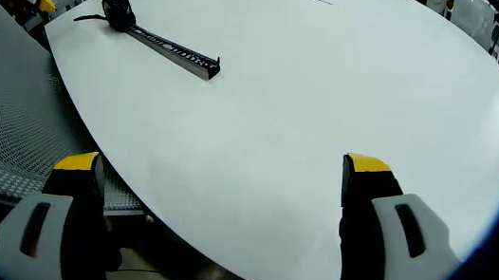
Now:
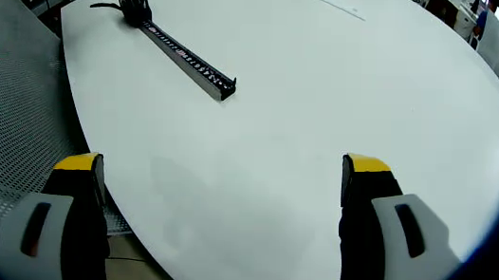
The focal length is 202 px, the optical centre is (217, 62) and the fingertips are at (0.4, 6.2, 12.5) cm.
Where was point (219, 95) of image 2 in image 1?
[207, 74]
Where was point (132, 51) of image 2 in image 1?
[121, 53]
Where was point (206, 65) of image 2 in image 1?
[191, 52]
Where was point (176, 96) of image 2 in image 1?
[168, 82]
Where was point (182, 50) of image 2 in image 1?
[168, 44]
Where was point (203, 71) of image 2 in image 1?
[189, 57]
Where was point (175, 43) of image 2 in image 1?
[160, 39]
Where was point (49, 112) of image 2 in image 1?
[50, 113]
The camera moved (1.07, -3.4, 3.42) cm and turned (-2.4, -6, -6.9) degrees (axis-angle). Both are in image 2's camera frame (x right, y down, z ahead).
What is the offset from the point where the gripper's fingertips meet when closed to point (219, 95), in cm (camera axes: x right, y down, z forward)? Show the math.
Match in image 1: (207, 74)
Lens distortion: small
With the camera's turn undone = (207, 74) rotated by (2.4, 6, 6.9) degrees = (227, 66)
Disparity in y = 66 - 95 = -29 px
Pixels from centre = 66 - 62 = 4 px
Depth = (focal length * move down - pixels from centre * move ahead) / disparity = (202 * (-3.4) - 4 * 3.42) / (-29) = (-686.8 - 13.68) / (-29) = -700.48 / (-29) = 24.2 cm
Right of the camera = (x - centre x) * depth / focal length = (219 - 217) * 24.2 / 202 = 0.2 cm
Down from the camera = (y - centre y) * depth / focal length = (95 - 62) * 24.2 / 202 = 4.0 cm
Offset = (right, down, depth) - fingertips = (0.2, 4.0, 24.2) - (0.4, 6.2, 12.5) = (-0.2, -2.2, 11.7) cm
Between the fingers? no
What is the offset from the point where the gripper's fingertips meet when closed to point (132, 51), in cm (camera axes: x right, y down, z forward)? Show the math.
Match in image 1: (121, 53)
Lens distortion: too large to triangulate
Estimated depth ≈ 32.4 cm
Right of the camera ≈ -14.5 cm
Down from the camera ≈ -1.9 cm
Offset = (right, down, depth) - fingertips = (-14.5, -1.9, 32.4) - (0.4, 6.2, 12.5) = (-14.9, -8.1, 19.9) cm
Between the fingers? no
